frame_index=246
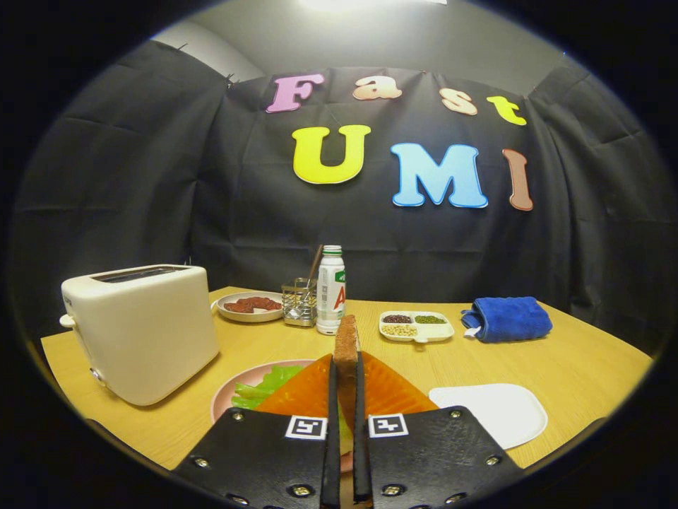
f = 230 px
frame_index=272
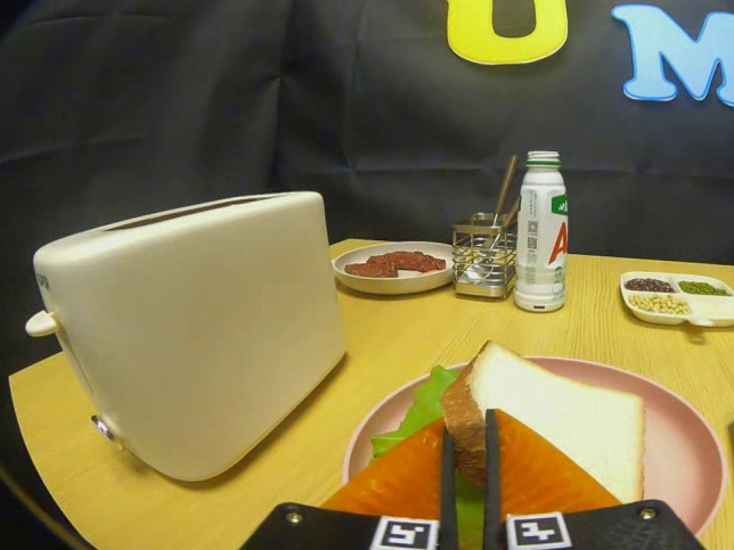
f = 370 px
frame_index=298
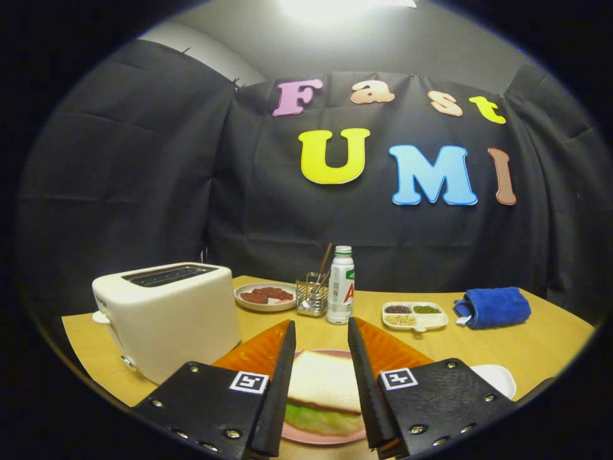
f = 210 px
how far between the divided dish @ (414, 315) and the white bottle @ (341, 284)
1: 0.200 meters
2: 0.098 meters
1

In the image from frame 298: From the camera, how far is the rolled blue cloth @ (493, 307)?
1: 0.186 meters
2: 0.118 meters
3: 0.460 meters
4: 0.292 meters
4

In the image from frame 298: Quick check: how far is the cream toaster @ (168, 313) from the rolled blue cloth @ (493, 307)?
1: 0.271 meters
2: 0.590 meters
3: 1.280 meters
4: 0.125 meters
2

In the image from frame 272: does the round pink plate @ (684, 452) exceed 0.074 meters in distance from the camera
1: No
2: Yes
2

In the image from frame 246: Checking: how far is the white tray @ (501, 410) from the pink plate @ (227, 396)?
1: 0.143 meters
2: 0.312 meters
2

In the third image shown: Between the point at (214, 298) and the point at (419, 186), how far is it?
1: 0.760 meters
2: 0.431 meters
1

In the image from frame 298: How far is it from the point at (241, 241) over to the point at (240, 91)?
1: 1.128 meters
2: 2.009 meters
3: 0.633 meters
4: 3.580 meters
1

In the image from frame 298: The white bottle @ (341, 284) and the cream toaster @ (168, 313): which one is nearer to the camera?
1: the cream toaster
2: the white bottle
1

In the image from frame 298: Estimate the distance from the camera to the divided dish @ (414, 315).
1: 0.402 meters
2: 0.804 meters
1

